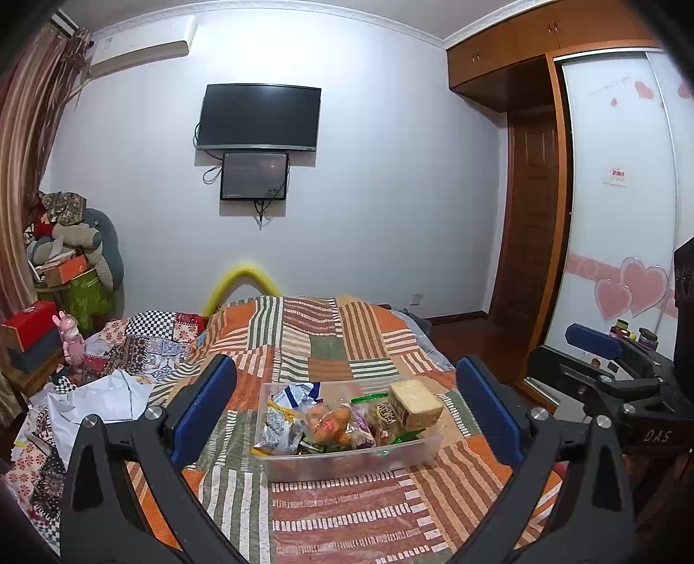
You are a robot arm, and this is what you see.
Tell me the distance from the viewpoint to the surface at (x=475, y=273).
7.4 ft.

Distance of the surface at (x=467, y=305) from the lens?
7.6 ft.

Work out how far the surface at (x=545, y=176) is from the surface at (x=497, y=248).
2.7 ft.

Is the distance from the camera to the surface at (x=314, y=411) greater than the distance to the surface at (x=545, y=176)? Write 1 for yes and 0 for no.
0

